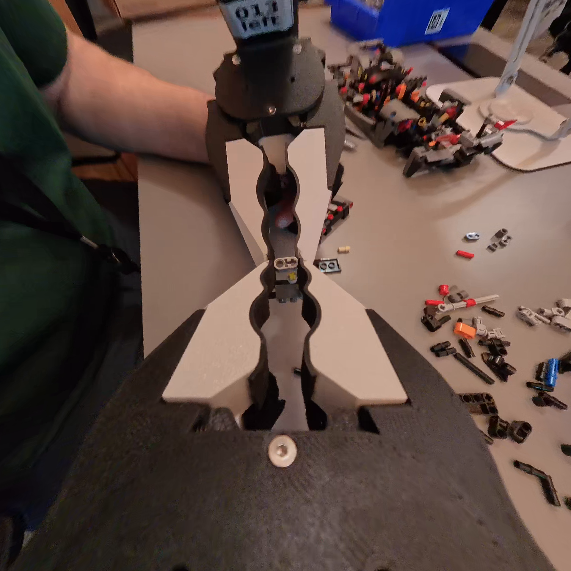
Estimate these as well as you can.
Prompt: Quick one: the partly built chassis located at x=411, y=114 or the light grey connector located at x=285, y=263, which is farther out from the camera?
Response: The partly built chassis.

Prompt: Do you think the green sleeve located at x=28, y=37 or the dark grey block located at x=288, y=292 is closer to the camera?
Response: The dark grey block.

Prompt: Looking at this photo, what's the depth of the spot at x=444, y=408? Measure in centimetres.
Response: 6.1cm.

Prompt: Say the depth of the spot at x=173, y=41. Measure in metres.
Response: 0.485m.

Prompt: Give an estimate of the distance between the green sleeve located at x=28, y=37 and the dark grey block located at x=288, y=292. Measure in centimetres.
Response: 33.7cm.

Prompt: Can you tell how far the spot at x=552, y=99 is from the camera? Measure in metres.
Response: 0.403m.

